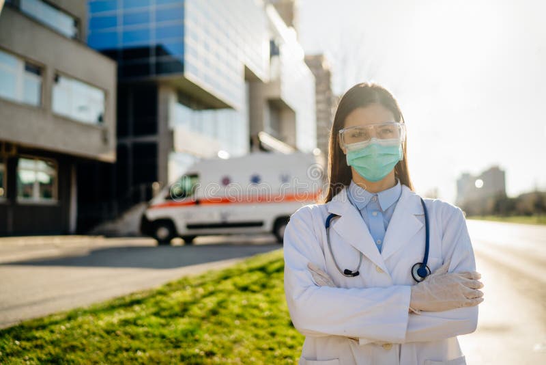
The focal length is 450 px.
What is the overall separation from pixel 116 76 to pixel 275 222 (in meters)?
14.7

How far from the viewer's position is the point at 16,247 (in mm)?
14094

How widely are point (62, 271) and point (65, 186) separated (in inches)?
548

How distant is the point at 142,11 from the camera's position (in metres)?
26.9

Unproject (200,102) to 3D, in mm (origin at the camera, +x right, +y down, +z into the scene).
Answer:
(-4958, -5522, 31266)

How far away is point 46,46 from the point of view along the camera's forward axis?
18.5m

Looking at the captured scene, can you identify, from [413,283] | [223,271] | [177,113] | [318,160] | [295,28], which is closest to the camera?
[413,283]

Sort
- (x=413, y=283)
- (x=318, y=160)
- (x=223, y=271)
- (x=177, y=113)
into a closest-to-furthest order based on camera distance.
1. (x=413, y=283)
2. (x=223, y=271)
3. (x=318, y=160)
4. (x=177, y=113)

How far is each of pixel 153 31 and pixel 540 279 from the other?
24.3m

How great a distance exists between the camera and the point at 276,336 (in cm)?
435

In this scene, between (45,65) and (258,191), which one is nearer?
(258,191)

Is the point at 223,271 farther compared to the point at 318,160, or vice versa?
the point at 318,160

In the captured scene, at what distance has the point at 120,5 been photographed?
89.5ft

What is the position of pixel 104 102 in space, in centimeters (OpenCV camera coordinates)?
(-832, -392, 2238)

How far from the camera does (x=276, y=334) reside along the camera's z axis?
4.42 m

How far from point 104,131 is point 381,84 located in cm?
2155

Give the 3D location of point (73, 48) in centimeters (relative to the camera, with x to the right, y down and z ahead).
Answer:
(-881, -589, 2005)

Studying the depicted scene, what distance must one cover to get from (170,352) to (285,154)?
38.5 ft

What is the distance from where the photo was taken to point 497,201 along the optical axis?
68375 mm

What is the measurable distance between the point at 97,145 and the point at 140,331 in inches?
741

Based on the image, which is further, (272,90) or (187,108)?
(272,90)

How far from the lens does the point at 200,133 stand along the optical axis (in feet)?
102

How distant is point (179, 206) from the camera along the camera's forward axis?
49.7 feet
